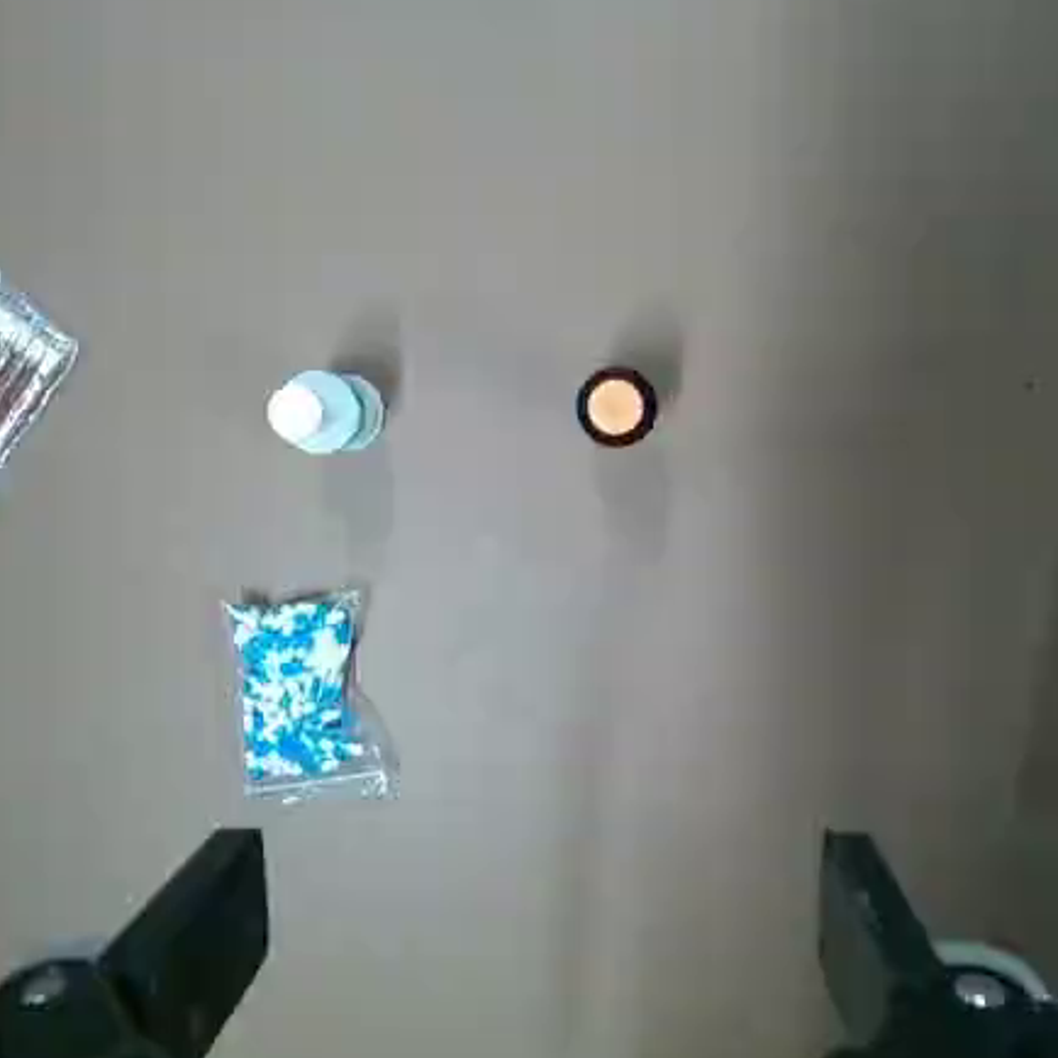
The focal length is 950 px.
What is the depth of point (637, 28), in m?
0.562
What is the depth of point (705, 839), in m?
0.625
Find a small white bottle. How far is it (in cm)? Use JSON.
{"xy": [320, 410], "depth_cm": 50.3}
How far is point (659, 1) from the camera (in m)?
0.560
